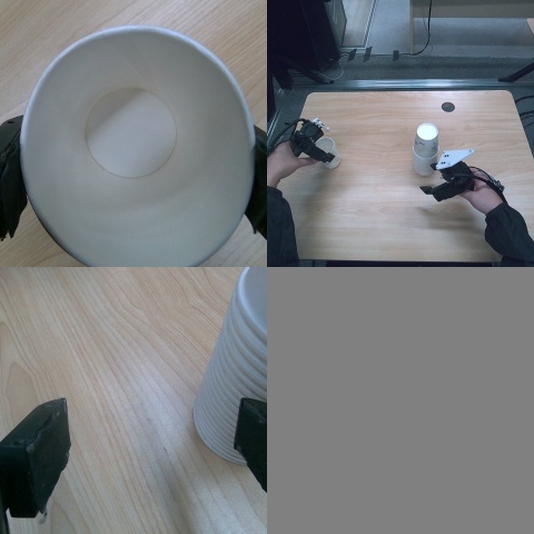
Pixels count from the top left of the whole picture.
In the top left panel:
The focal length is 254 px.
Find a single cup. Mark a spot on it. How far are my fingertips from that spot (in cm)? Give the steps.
Where the fingertips would meet: pixel (119, 143), depth ≈ 11.4 cm
Single cup: pixel (136, 145), depth ≈ 13.9 cm
Forward = object depth - fingertip depth = 13.9 - 11.4 = 2.5 cm
Right of the fingertips ≈ 1.2 cm
Down from the fingertips ≈ 0.2 cm
Distance = √(forward² + right² + down²) = √(2.5² + 1.2² + 0.2²) = 2.8 cm
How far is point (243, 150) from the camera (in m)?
0.083
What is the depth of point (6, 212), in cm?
7.4
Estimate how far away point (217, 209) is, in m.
0.084
